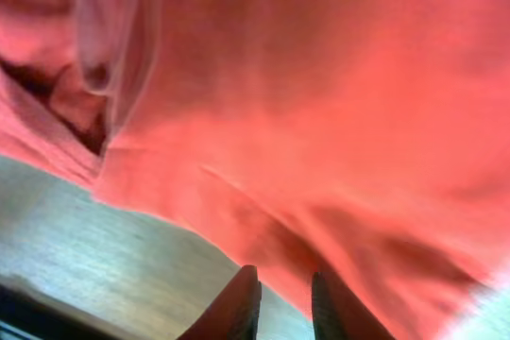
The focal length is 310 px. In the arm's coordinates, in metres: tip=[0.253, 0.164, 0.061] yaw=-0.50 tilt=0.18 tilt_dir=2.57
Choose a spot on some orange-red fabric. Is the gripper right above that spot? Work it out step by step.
Orange-red fabric: at (348, 133)
Spot straight below the gripper: (307, 191)
Offset right in the image: about 0.017 m
Offset up in the image: about 0.032 m
Image right, in the arm's axes = (cos(yaw), sin(yaw)) = (cos(-0.50), sin(-0.50)) = (0.878, -0.479)
Image up, in the arm's axes = (-sin(yaw), cos(yaw)) = (0.479, 0.878)
Move = offset right * image right + offset up * image up = 0.017 * (0.878, -0.479) + 0.032 * (0.479, 0.878) = (0.030, 0.020) m
New position = tip + move = (0.253, 0.164) + (0.030, 0.020) = (0.283, 0.184) m
Length of the move = sqrt(0.030^2 + 0.020^2) = 0.036 m
Lined up (within 0.02 m)? 0.036 >= 0.02, so no
